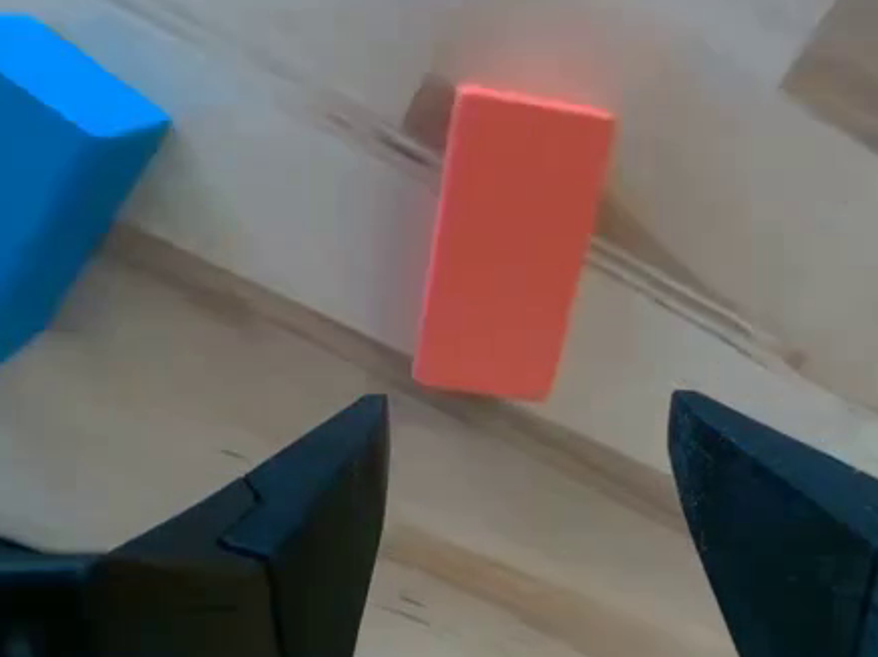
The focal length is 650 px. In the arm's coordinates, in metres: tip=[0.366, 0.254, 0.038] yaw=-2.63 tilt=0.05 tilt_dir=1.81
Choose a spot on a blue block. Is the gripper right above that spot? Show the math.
Blue block: at (5, 143)
Where the gripper would land: (525, 345)
Error right in the image ≈ -0.083 m
Error up in the image ≈ 0.043 m
Image right, in the arm's axes = (cos(yaw), sin(yaw)) = (cos(-2.63), sin(-2.63)) = (-0.872, -0.490)
Image up, in the arm's axes = (-sin(yaw), cos(yaw)) = (0.490, -0.872)
Move = error right · image right + error up · image up = -0.083 · (-0.872, -0.490) + 0.043 · (0.490, -0.872) = (0.093, 0.003) m
Target = tip + move = (0.366, 0.254) + (0.093, 0.003) = (0.459, 0.257) m
Length of the move = √(0.093² + 0.003²) = 0.093 m
Lined up (within 0.02 m)? 0.093 ≥ 0.02, so no
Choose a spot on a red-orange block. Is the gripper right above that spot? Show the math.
Red-orange block: at (527, 151)
Where the gripper would land: (525, 345)
Error right in the image ≈ -0.001 m
Error up in the image ≈ 0.039 m
Image right, in the arm's axes = (cos(yaw), sin(yaw)) = (cos(-2.63), sin(-2.63)) = (-0.872, -0.490)
Image up, in the arm's axes = (-sin(yaw), cos(yaw)) = (0.490, -0.872)
Move = error right · image right + error up · image up = -0.001 · (-0.872, -0.490) + 0.039 · (0.490, -0.872) = (0.020, -0.034) m
Target = tip + move = (0.366, 0.254) + (0.020, -0.034) = (0.386, 0.220) m
Length of the move = √(0.020² + (-0.034)²) = 0.039 m
Lined up (within 0.02 m)? 0.039 ≥ 0.02, so no
